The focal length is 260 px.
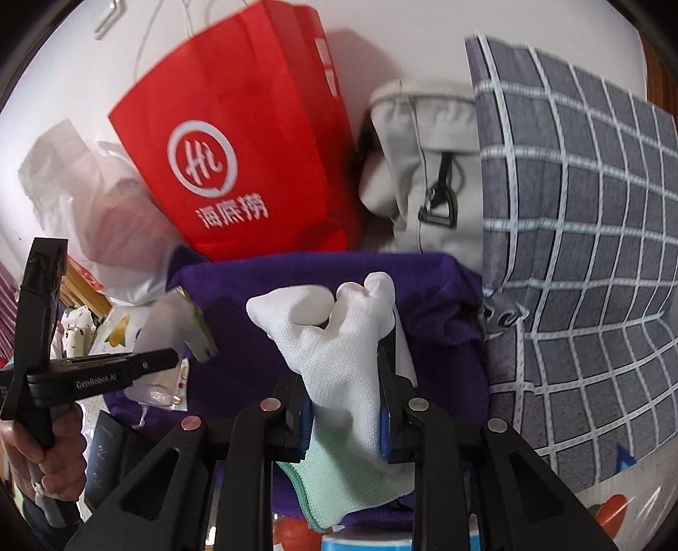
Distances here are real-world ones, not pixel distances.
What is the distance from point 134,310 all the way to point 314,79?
1.397 feet

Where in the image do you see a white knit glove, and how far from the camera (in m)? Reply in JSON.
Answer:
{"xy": [339, 335], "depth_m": 0.101}

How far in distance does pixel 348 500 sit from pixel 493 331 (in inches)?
5.43

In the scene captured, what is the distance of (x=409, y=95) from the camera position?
0.499 feet

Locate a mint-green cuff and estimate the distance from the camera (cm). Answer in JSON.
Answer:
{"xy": [335, 483], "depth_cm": 9.0}

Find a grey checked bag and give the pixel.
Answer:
(585,254)

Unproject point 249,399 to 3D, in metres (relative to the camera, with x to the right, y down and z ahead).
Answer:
(-0.082, 0.096, 0.201)

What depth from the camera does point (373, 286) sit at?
125 millimetres

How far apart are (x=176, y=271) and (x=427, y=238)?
31.9cm

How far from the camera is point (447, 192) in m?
0.19

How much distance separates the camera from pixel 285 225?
24.7 cm

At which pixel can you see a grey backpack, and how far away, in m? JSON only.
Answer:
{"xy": [428, 170], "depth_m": 0.190}

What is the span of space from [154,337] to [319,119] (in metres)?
0.24

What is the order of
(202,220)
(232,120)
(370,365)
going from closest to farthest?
(370,365), (232,120), (202,220)

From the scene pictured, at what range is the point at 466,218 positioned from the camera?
0.19m

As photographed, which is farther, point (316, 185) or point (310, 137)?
point (316, 185)

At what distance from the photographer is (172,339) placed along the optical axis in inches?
7.73

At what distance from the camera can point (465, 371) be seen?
0.484 feet

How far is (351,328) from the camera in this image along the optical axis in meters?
0.10

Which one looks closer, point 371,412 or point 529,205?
point 371,412

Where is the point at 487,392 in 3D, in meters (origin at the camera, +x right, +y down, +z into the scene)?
(0.089, 0.065, 0.136)
